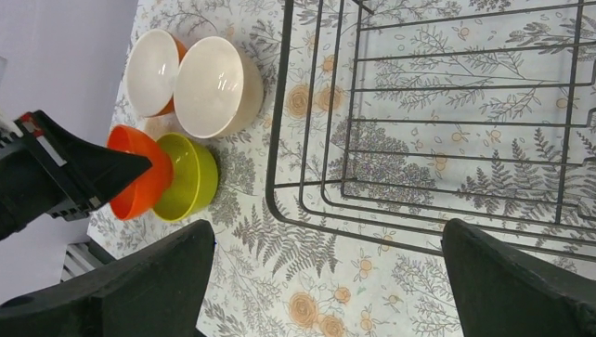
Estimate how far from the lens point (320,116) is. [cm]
45.2
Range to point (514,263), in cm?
9.3
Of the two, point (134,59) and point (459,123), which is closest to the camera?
point (459,123)
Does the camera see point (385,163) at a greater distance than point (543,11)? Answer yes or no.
yes
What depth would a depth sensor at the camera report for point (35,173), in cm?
34.9
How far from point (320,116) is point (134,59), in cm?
29.5
